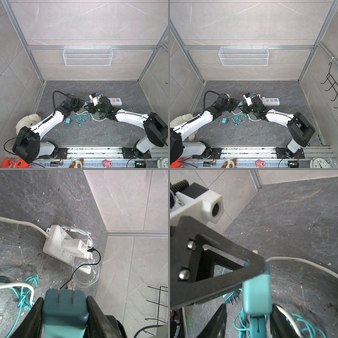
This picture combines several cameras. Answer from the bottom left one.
Query: How much greater is the camera distance to the power strip at column 55, row 242 than to point column 54, row 308?
Result: 16.9 cm
Query: What distance is point column 118, row 236 from the camera at?
Result: 83.6 cm
Query: Checking: how far is point column 14, row 201 from my camera right now?
Result: 16.5 cm
Query: Need to know the nearer one: point column 42, row 290 or point column 135, row 186.
Result: point column 42, row 290
Query: Measure point column 88, row 221 to the power strip at column 55, row 242, straight line.
Result: 28.8 cm
Query: Along the viewing direction, how far away is point column 88, row 221?
Result: 48.3 cm
Query: Taking depth into account, what's the distance between point column 54, row 308 and point column 14, row 201?
Result: 20.5 cm
Query: Guess how far point column 159, row 205 is from the lens.
Result: 54.3 cm
